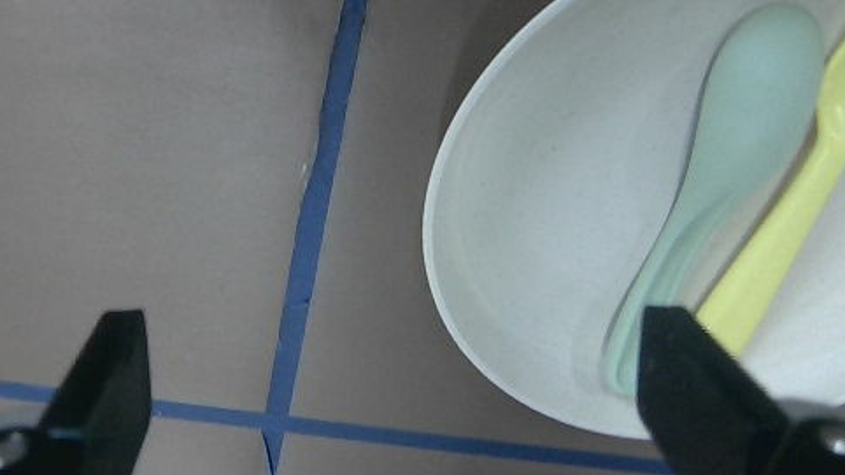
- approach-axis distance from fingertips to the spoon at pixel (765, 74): 108 millimetres
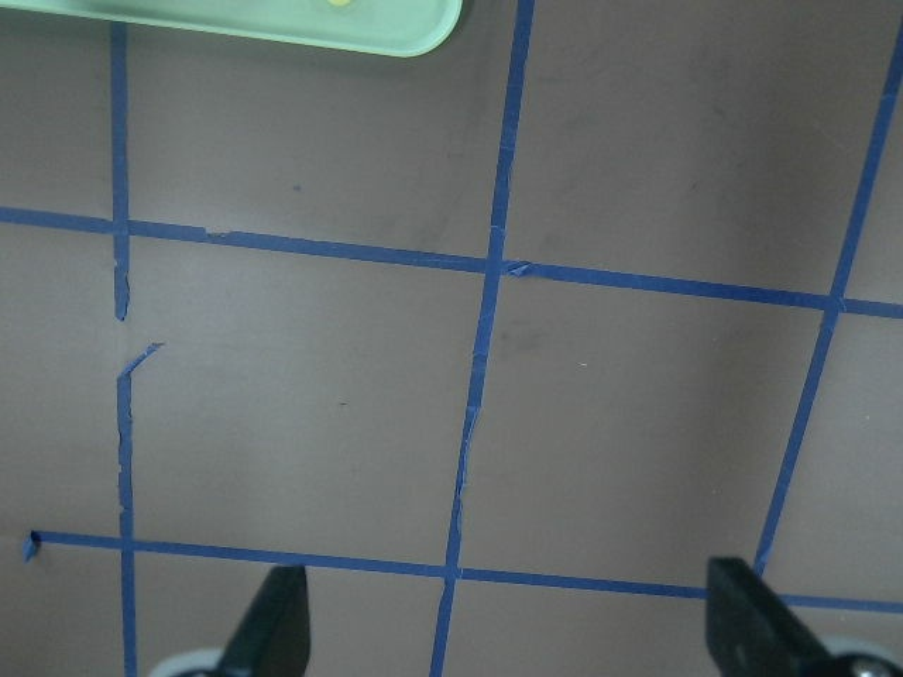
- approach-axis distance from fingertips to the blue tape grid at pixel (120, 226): 271 millimetres
